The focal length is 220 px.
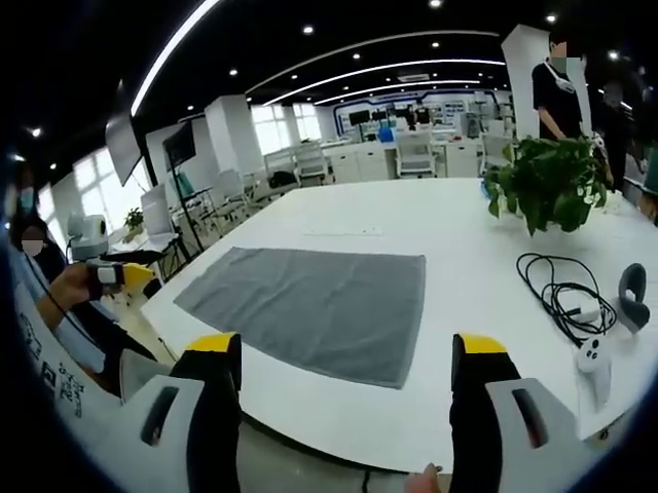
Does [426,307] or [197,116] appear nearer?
[426,307]

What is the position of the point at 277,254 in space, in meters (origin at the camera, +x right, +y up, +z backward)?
(-0.204, -0.047, -0.685)

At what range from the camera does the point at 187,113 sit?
11.618ft

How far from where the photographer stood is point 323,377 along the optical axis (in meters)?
0.296

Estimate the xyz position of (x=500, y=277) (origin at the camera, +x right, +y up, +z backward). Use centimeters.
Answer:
(35.3, -8.4, -37.9)

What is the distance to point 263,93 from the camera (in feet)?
15.200

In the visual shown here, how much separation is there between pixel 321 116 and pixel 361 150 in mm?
4317

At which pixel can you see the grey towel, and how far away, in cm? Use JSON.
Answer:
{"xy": [308, 308], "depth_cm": 44.5}

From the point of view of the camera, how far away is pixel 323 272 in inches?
21.66

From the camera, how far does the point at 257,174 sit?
372.7 cm

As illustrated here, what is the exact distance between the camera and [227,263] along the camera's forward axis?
0.702 metres

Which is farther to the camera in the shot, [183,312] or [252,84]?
[252,84]

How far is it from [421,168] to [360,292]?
2.520 meters

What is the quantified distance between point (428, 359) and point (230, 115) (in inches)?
202.69

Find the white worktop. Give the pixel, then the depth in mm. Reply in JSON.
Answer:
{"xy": [442, 236], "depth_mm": 574}

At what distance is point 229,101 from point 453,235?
5.140 meters

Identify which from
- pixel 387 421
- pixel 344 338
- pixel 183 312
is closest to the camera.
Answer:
pixel 387 421

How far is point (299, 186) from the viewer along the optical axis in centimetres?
290.6

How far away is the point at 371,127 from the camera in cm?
560.4
